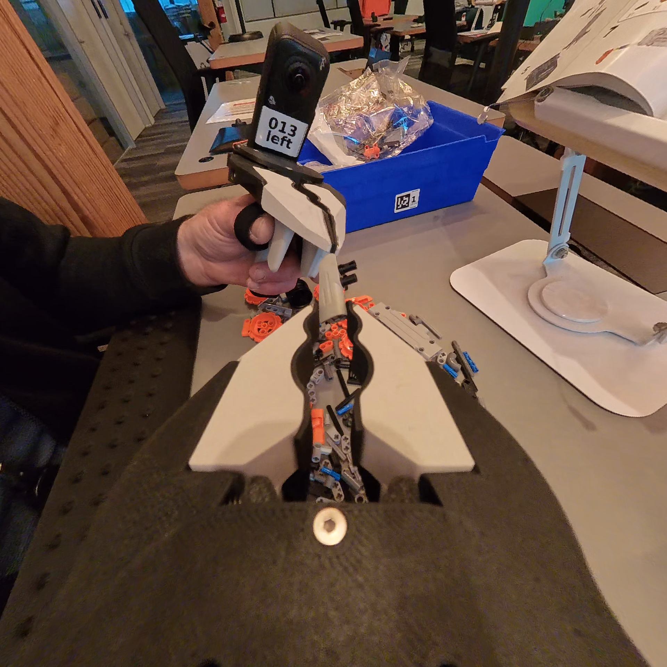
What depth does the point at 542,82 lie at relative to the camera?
231 millimetres

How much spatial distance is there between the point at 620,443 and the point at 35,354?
0.496 meters

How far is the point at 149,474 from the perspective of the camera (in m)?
0.061

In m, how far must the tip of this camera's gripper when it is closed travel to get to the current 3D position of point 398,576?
0.121

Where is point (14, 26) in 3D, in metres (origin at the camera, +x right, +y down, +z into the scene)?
(-0.486, -0.467, 0.426)

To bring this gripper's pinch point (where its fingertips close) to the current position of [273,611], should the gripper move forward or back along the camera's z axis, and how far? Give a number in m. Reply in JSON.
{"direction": "back", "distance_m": 0.112}

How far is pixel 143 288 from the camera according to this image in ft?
0.974

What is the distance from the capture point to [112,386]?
27.9 centimetres

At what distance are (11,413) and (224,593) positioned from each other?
296mm

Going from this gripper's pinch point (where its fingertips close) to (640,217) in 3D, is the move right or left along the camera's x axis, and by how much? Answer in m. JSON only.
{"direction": "right", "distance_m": 0.448}

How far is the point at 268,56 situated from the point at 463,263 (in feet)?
0.999

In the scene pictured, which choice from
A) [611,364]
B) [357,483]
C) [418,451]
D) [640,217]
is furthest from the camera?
[640,217]

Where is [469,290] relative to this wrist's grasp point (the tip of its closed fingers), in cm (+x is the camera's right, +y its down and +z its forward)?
(16.6, -3.8, 19.1)

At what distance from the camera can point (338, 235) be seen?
0.166 m

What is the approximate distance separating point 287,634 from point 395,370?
0.213 feet

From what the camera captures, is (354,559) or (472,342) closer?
(354,559)

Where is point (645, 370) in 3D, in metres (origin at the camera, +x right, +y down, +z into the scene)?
(0.285, 0.034, 0.256)

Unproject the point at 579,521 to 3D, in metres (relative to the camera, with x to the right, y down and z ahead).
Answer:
(0.171, 0.131, 0.195)

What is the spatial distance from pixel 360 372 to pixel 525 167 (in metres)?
0.652

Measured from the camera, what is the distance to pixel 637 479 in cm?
20.7

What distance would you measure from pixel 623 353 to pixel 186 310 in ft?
1.539

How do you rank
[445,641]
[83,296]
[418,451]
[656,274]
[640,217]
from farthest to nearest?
1. [640,217]
2. [656,274]
3. [83,296]
4. [418,451]
5. [445,641]

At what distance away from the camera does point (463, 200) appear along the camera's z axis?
0.476 m

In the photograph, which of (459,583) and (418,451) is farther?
(418,451)

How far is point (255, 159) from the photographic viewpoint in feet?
0.698

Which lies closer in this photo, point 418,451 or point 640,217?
point 418,451

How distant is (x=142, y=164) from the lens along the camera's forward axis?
10.147 ft
